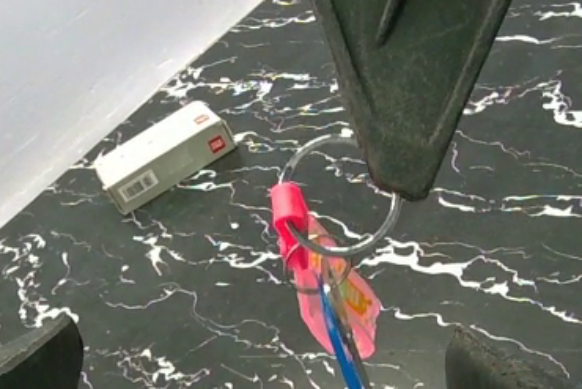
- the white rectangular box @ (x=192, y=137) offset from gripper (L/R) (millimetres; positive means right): -63
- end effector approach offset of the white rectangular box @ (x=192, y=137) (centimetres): 33
